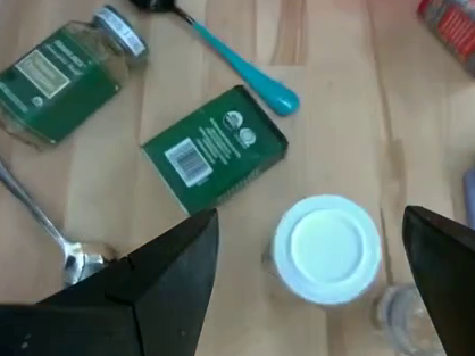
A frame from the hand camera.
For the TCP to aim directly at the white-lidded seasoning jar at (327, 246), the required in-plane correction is 1 cm to the right and 3 cm down.
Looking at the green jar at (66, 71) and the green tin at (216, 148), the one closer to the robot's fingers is the green tin.
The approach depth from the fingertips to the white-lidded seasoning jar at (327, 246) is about 4 cm.
